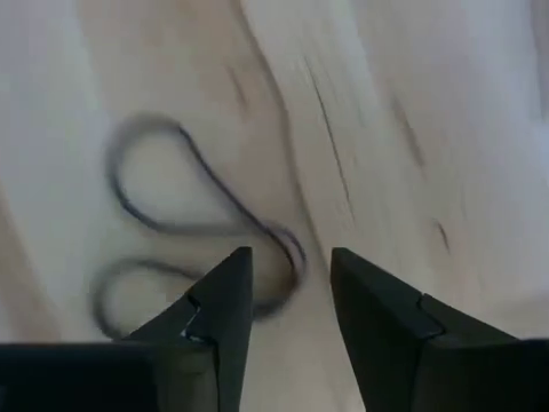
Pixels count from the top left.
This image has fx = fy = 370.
**Question:** please estimate depth for point [495, 64]
Options: 123 mm | 81 mm
**Answer:** 123 mm

**Question:** Figure out whether point [62, 203] or point [399, 319] is nearer the camera.
Options: point [62, 203] | point [399, 319]
**Answer:** point [399, 319]

**Question:** Tell me the distance between point [495, 64] and point [283, 139].
Options: 41 mm | 74 mm
**Answer:** 74 mm

